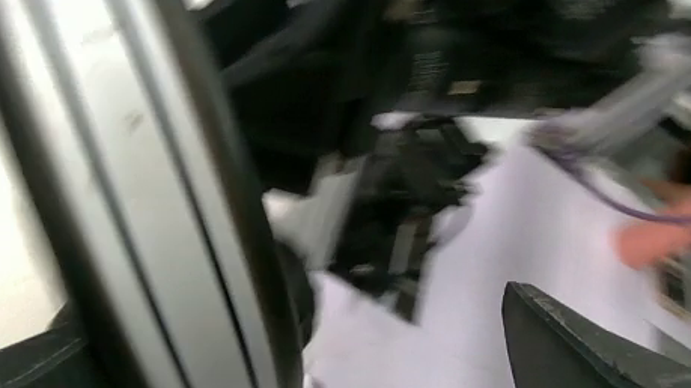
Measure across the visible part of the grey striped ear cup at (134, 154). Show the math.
Actual size ≈ 3.5 cm
Endpoints: (30, 194), (232, 117)
Apparent size = √((232 - 30)² + (194 - 117)²) = 216 px
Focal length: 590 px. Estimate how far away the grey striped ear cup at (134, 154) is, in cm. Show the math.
Depth = focal length × actual size / apparent size = 590 × 3.5 / 216 = 9.6 cm
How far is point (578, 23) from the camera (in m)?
0.232
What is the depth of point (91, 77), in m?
0.094
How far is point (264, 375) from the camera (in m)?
0.118
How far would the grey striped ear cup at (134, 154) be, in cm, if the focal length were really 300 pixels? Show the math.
Depth = focal length × actual size / apparent size = 300 × 3.5 / 216 = 4.9 cm
